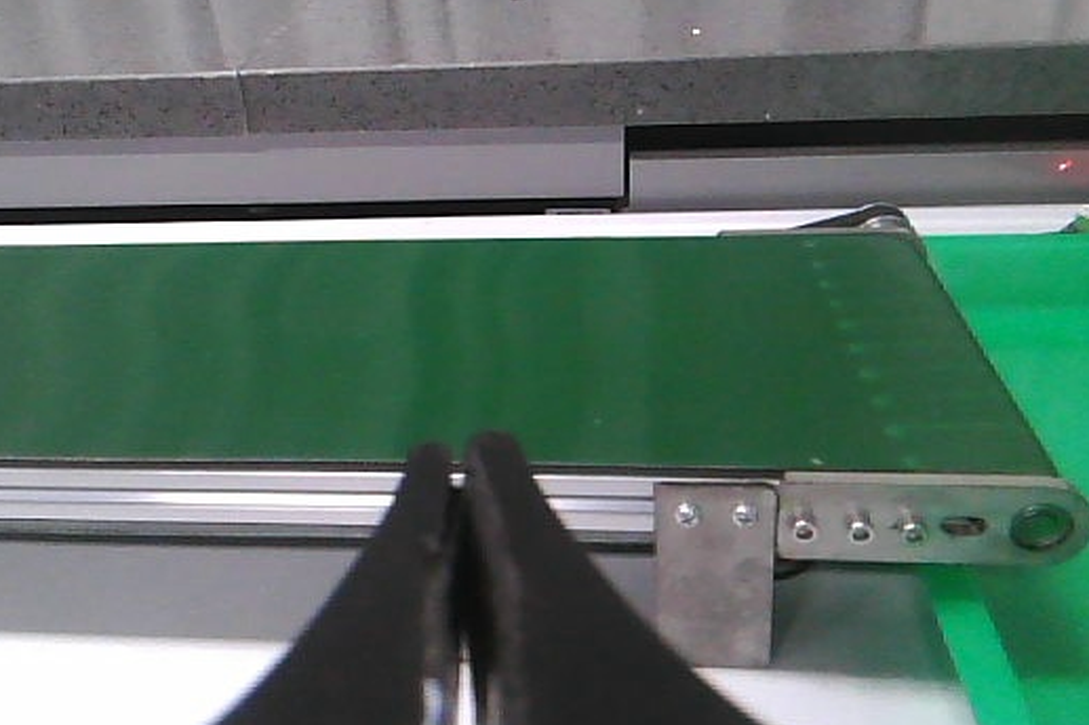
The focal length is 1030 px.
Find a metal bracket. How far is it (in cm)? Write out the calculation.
Position in the image: (715, 527)
Edges: (656, 574), (771, 574)
Size in pixels = 771 − 656 = 115 px
Physical size ≈ 3.2 cm
Distance from the camera = focal length × physical size ÷ size in pixels = 1030 × 3.2 ÷ 115 = 28.7 cm
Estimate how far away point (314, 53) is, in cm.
61.6
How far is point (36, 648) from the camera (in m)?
0.342
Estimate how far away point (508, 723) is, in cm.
6.8
